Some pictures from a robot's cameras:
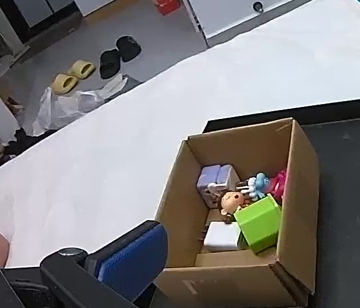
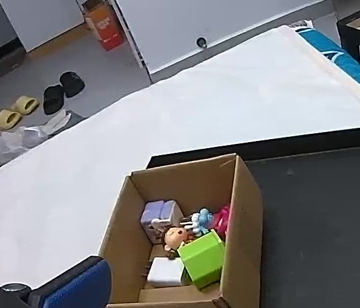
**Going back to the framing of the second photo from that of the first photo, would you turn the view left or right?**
right

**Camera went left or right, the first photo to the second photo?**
right

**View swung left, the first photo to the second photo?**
no

